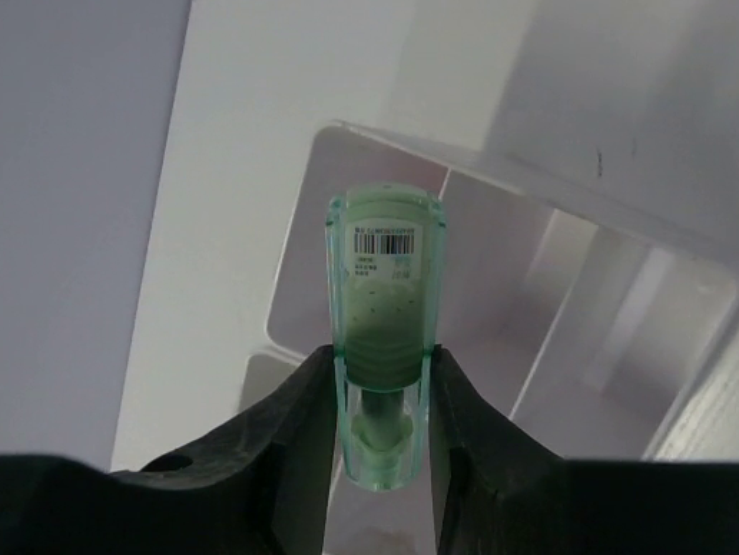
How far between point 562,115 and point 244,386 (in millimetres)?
203

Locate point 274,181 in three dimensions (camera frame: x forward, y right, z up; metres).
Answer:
(0.424, -0.070, 0.071)

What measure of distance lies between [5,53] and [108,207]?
143 millimetres

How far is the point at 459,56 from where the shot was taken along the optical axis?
0.316 m

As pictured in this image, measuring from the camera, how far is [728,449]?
24.5 cm

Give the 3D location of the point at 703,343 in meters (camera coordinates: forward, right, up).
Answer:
(0.245, 0.153, -0.030)

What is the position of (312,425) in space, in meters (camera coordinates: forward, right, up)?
(0.102, -0.010, -0.027)

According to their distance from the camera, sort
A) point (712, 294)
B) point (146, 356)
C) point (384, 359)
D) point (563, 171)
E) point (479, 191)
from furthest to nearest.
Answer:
point (146, 356)
point (563, 171)
point (712, 294)
point (479, 191)
point (384, 359)

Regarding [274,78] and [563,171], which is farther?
[274,78]

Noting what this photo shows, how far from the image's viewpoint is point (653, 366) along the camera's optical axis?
0.853ft

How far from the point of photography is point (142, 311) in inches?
22.34

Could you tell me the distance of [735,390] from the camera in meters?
0.241

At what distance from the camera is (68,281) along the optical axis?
1.693ft

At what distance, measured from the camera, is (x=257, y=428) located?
0.092 m

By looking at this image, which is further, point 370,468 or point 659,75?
point 659,75

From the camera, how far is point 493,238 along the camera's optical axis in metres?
0.249

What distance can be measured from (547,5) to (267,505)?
11.31 inches

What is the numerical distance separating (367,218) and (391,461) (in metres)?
0.066

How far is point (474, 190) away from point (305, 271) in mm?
76

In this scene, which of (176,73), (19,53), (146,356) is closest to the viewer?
(19,53)

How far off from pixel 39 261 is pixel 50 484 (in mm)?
522

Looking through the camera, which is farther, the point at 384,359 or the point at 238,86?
the point at 238,86

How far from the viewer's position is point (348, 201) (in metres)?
0.127
